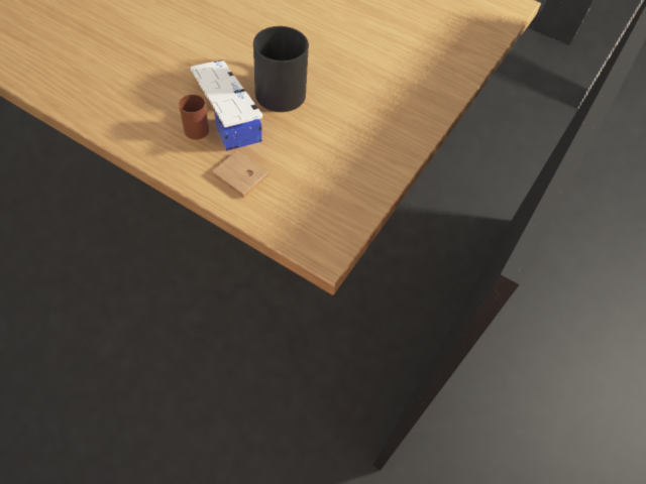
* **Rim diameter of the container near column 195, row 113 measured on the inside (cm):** 3.9 cm
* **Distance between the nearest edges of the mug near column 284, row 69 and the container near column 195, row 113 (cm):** 9.8 cm
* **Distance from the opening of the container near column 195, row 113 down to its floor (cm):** 5.7 cm
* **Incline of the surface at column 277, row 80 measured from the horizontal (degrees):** 90 deg
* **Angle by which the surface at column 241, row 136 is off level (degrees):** 90 deg
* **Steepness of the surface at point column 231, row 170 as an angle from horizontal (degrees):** 0 deg
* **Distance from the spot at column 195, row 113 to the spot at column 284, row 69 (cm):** 15.4 cm
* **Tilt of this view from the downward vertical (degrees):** 33 deg
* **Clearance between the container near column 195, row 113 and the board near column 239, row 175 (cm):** 6.4 cm
